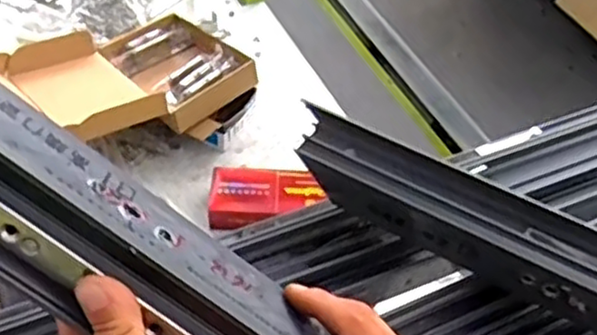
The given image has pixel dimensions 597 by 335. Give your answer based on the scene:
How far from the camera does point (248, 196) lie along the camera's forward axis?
3.599 feet

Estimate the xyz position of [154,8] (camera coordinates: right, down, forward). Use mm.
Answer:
(-293, -318, 1450)

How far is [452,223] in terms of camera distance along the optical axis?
671 mm

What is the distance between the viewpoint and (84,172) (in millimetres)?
362

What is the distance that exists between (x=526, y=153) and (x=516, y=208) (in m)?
0.206

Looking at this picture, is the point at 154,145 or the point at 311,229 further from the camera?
the point at 154,145

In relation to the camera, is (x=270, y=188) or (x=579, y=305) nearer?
(x=579, y=305)

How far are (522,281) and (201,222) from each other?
573 millimetres

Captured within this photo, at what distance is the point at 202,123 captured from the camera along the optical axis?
1145 mm

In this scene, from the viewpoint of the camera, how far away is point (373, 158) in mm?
713

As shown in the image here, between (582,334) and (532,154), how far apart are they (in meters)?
0.263

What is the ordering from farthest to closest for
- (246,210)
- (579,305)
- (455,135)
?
(246,210) → (455,135) → (579,305)

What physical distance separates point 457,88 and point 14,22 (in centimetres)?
157.1

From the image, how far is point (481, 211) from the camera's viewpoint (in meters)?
0.680

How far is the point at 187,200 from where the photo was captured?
1.143m

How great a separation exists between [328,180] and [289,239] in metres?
0.082

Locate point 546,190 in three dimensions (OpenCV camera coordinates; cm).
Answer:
(28.4, 2.8, 86.6)

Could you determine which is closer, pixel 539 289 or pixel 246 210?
pixel 539 289

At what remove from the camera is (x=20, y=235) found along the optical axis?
13.44 inches

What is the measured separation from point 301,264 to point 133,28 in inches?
29.72

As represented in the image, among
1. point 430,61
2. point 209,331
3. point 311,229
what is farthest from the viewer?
point 430,61

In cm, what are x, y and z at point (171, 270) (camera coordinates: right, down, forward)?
(-6.6, 5.3, 36.0)

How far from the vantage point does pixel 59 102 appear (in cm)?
110.9
